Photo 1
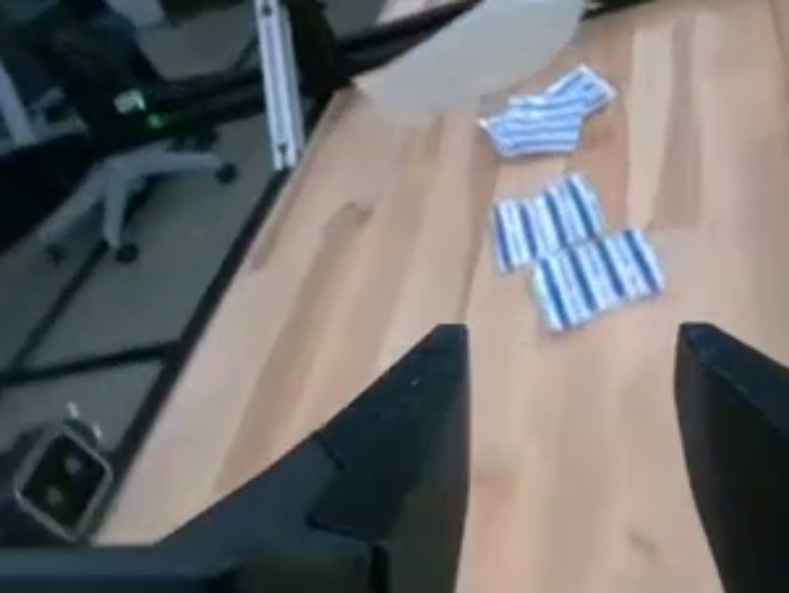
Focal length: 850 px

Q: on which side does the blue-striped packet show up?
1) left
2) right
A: 2) right
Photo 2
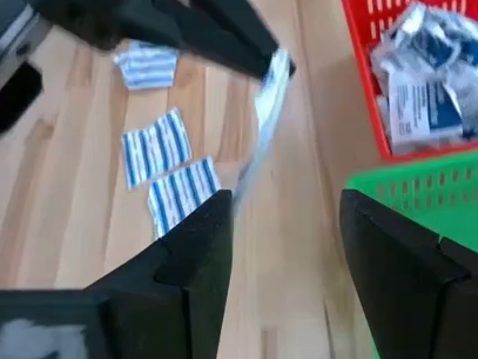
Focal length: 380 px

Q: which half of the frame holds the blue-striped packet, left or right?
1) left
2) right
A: 1) left
